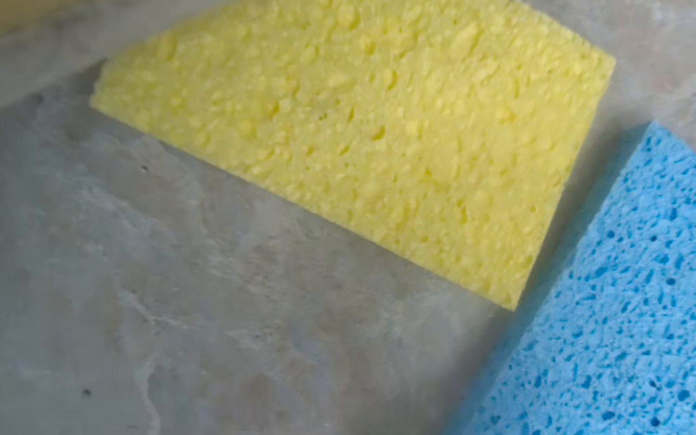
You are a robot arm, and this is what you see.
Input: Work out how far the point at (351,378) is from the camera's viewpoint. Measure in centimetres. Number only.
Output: 14.4
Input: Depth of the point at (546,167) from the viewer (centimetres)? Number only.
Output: 12.9
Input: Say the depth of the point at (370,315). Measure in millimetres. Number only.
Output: 145
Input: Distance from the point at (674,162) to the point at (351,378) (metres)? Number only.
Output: 0.119
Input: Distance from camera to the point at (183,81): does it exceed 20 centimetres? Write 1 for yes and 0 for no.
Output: 0
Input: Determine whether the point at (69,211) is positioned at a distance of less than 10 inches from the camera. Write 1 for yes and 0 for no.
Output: 1
